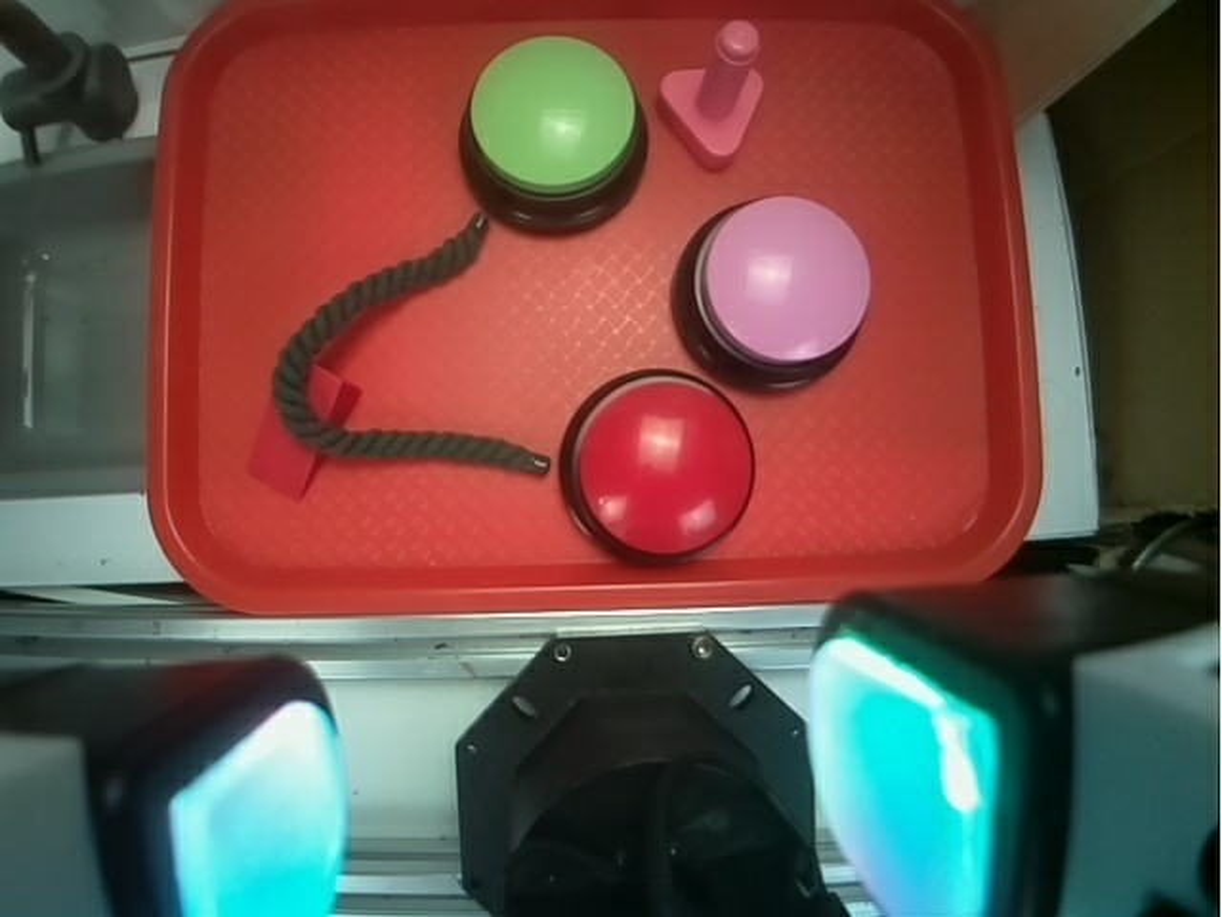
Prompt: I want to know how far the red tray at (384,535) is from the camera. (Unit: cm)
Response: The depth is 29 centimeters.

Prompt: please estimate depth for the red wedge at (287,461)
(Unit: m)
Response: Estimated at 0.28 meters.

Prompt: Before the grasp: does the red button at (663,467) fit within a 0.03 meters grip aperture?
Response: nope

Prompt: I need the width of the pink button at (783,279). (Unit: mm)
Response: Just about 72 millimeters.

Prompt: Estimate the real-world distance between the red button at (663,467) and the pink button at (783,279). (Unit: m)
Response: It's about 0.09 meters.

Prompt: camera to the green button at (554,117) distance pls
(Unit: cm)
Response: Estimated at 26 centimeters.

